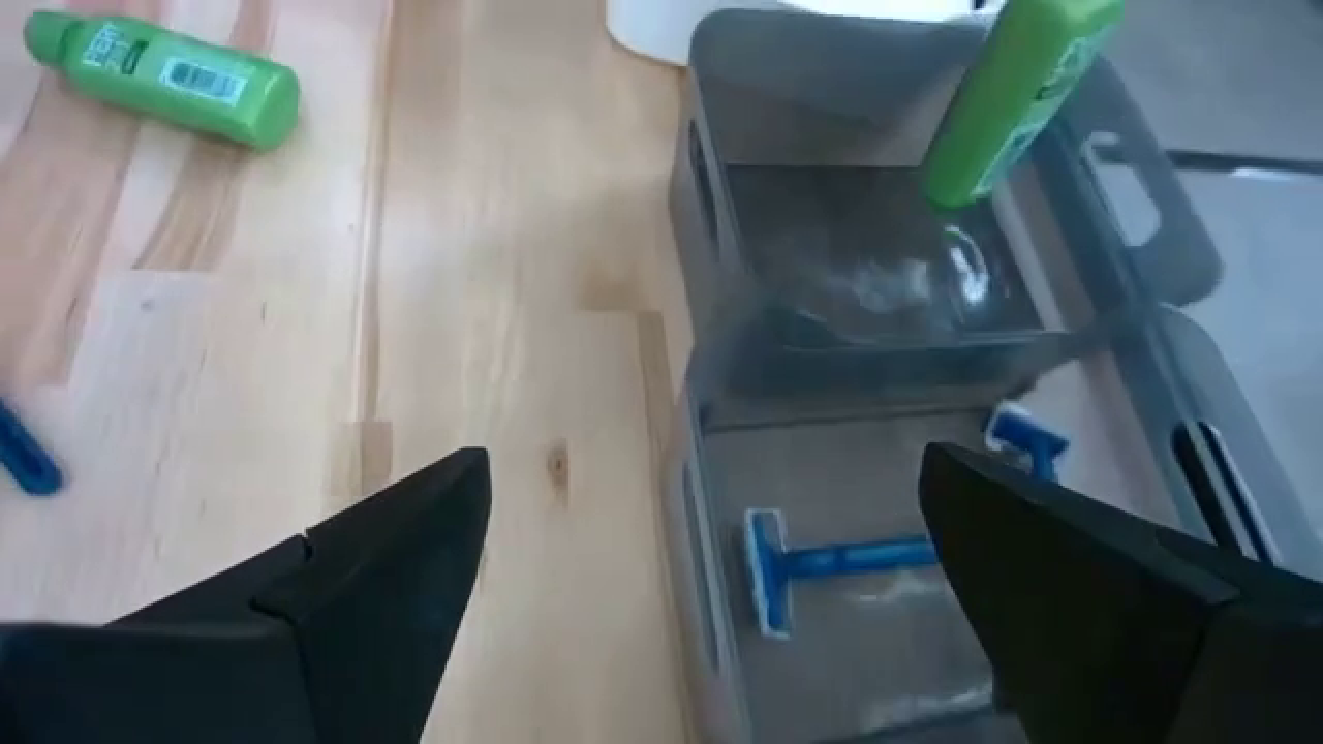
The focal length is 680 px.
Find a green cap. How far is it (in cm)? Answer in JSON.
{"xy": [38, 40], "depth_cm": 27.1}
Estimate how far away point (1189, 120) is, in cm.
187.3
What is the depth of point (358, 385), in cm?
25.7
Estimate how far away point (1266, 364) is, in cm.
153.2
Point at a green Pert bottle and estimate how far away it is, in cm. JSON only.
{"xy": [1049, 32], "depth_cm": 17.5}
